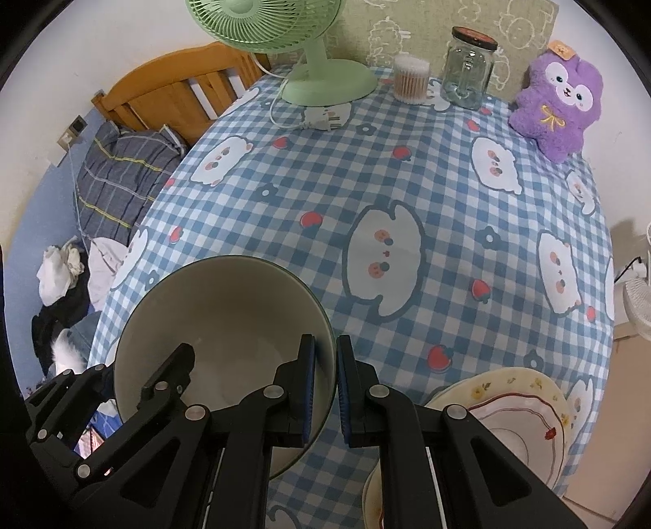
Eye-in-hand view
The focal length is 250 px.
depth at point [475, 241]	23.0 centimeters
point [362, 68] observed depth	32.8 centimeters
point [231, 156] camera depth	31.4 centimeters
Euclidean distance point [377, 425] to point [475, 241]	23.4 centimeters
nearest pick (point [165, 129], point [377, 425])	Point [377, 425]
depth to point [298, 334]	13.1 centimeters
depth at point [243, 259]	13.8 centimeters
